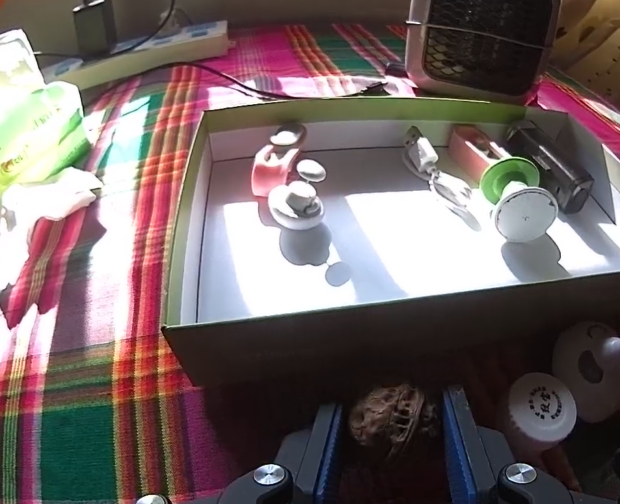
What is the distance between the camera and pixel x=440, y=196? A rough figure will do.
Answer: 8 inches
How far back from the lens is pixel x=495, y=170? A rough figure will do.
Answer: 7 inches
For this photo, is pixel x=162, y=41 or pixel x=616, y=73 closer to the camera?
Answer: Pixel x=162, y=41
Could you estimate how far pixel x=259, y=353 is from the camera? A rough figure will do.
Answer: 5 inches
Compare pixel x=349, y=228 with pixel x=507, y=295: which one is closer to the camera?
Answer: Pixel x=507, y=295
